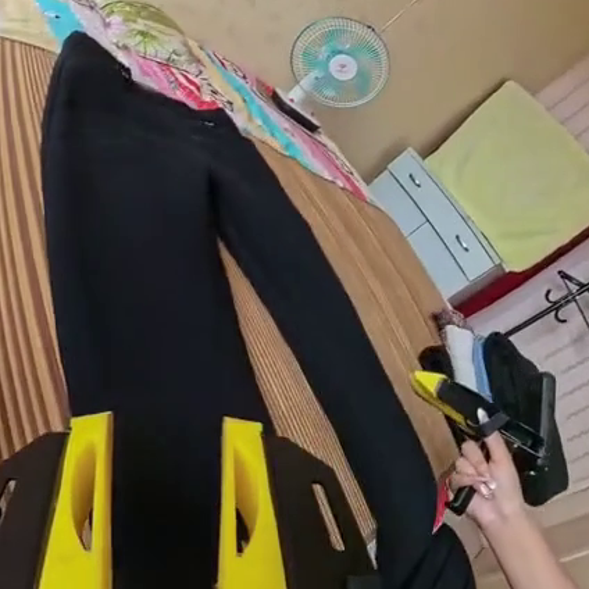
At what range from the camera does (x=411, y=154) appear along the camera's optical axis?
350.2 cm

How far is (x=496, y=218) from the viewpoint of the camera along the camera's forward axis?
3369 mm

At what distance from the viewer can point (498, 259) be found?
3.260 m

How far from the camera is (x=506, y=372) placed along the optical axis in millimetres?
1194

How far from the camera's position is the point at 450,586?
2.449 ft

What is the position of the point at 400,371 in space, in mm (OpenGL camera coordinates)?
(296, -195, -1076)

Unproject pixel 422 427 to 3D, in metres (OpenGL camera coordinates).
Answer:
(0.348, -0.318, -0.983)

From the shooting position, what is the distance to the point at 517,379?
1.181m

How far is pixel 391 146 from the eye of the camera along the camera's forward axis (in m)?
3.447

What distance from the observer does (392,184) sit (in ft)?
11.817

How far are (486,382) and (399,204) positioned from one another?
102.07 inches

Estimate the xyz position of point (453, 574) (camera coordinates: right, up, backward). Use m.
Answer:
(0.441, -0.621, -0.777)

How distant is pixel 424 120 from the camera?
10.989 ft
